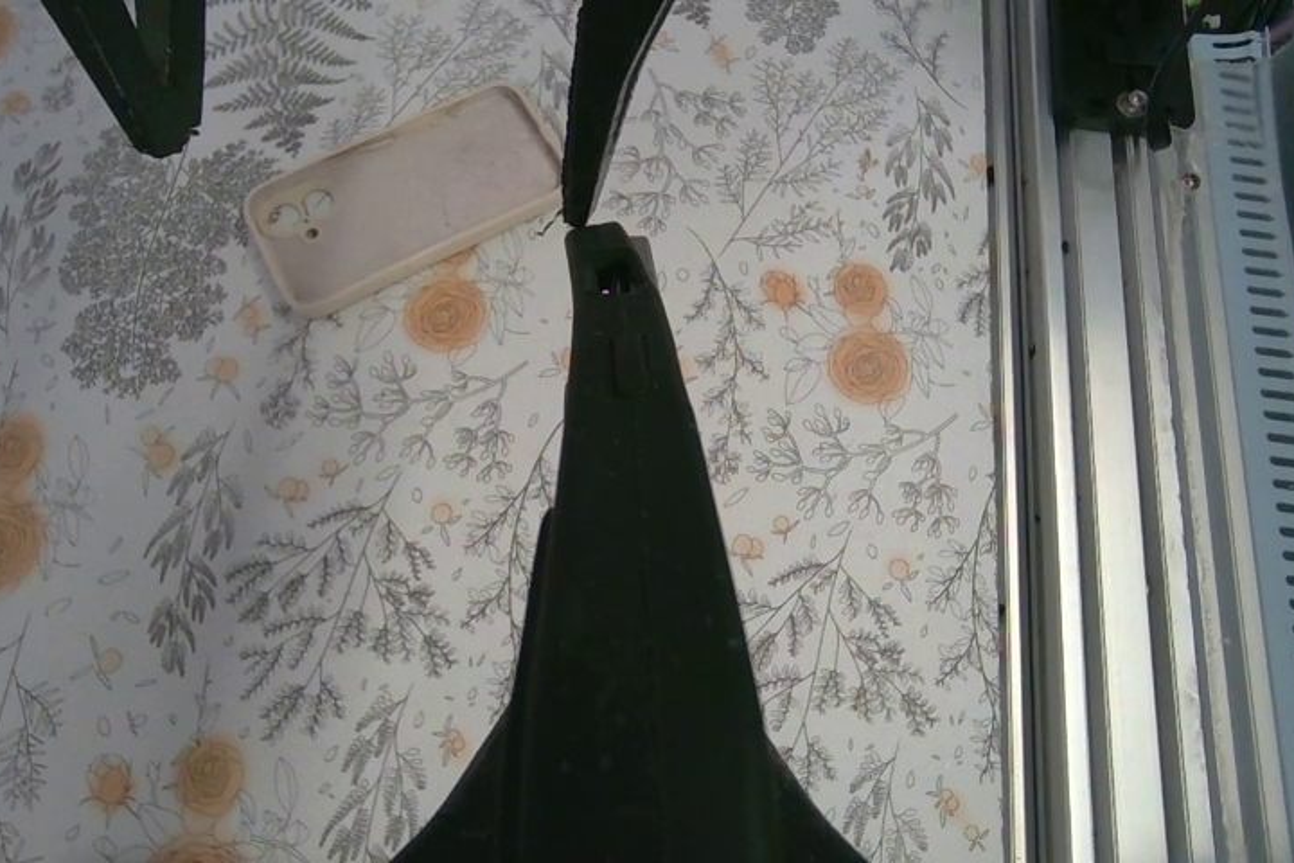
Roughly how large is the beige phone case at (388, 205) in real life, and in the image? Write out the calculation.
Physical size ≈ 15.6 cm
Edge pixels: (267, 261), (551, 131)
Size in the image = √((551 - 267)² + (261 - 131)²) = 312 px
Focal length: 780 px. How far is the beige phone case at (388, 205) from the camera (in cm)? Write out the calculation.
Depth = focal length × physical size / size in the image = 780 × 15.6 / 312 = 39.0 cm
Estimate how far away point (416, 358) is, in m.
0.365
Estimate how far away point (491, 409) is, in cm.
35.9
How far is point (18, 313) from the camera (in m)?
0.366
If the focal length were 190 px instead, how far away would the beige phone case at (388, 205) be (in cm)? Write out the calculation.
Depth = focal length × physical size / size in the image = 190 × 15.6 / 312 = 9.5 cm
